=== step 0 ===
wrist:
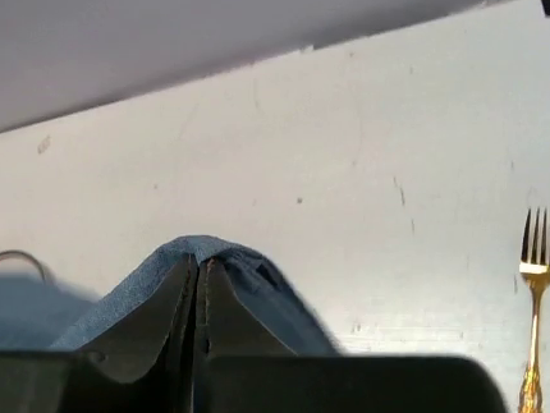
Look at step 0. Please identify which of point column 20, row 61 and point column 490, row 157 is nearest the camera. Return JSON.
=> {"result": "point column 490, row 157"}
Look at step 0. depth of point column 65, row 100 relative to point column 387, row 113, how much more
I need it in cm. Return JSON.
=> {"result_cm": 20.2}
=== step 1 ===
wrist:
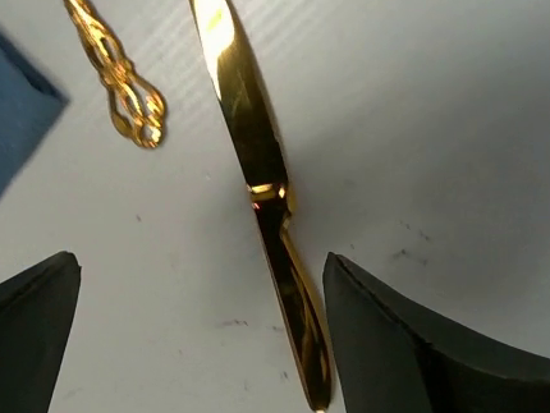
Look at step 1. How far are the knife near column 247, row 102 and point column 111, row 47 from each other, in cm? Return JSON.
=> {"result_cm": 6.2}
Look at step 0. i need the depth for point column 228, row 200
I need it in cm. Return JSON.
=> {"result_cm": 60.6}
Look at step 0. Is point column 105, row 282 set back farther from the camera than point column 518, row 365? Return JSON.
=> {"result": true}
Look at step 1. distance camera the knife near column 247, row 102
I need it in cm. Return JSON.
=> {"result_cm": 19.8}
